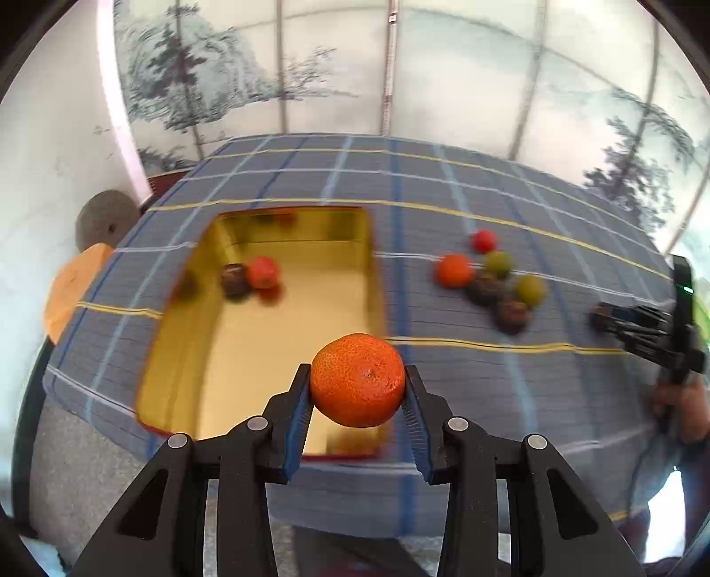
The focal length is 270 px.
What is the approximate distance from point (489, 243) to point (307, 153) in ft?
1.325

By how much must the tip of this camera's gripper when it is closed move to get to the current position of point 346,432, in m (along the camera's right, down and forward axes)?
(-0.007, 0.062, 0.053)

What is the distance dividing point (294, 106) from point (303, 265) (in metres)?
1.020

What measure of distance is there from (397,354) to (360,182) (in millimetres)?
371

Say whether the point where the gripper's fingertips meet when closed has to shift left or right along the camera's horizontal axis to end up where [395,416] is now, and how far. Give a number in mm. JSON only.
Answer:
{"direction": "right", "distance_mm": 30}

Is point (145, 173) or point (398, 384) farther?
point (145, 173)

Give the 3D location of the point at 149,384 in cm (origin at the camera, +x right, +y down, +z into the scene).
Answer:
(-15.4, 6.3, 15.3)

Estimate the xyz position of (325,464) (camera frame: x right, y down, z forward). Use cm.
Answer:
(-2.2, 11.7, 16.7)

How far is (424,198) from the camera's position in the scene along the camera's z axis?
390mm

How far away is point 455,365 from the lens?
0.719 feet

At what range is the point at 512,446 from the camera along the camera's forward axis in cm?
6.5

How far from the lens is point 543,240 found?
1.140 feet

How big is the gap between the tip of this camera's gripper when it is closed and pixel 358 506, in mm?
108

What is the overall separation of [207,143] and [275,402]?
1.481 meters

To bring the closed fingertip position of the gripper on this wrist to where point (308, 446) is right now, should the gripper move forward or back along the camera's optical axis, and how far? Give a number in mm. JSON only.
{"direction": "forward", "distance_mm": 46}

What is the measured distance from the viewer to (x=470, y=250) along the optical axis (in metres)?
0.317

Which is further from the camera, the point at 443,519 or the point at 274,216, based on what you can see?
the point at 274,216

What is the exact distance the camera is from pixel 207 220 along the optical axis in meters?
0.346

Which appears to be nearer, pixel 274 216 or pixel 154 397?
pixel 154 397

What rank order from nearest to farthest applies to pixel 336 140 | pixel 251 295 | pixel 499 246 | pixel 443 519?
1. pixel 443 519
2. pixel 251 295
3. pixel 499 246
4. pixel 336 140

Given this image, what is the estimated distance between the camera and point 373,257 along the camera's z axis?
0.246 metres

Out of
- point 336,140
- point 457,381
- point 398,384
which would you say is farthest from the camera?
point 336,140

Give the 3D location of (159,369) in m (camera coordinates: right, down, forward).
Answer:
(-0.155, 0.055, 0.168)

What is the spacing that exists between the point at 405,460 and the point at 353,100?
3.466 ft

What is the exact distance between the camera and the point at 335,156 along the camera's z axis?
483 mm

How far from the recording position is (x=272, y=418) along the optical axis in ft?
0.256

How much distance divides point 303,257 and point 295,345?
110mm
